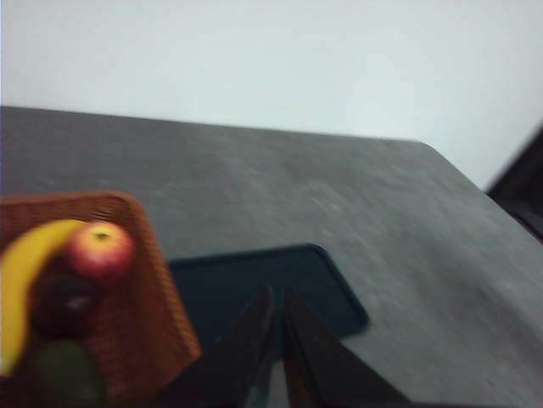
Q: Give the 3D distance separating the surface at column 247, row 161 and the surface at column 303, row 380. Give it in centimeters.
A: 71.6
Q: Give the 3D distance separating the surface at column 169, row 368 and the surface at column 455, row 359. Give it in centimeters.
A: 41.5
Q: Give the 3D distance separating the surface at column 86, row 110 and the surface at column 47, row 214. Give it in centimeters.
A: 33.2
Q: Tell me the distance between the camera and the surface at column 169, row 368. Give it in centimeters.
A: 37.5
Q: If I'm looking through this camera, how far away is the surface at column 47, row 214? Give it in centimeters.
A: 44.7
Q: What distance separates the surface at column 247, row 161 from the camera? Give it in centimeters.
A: 78.6
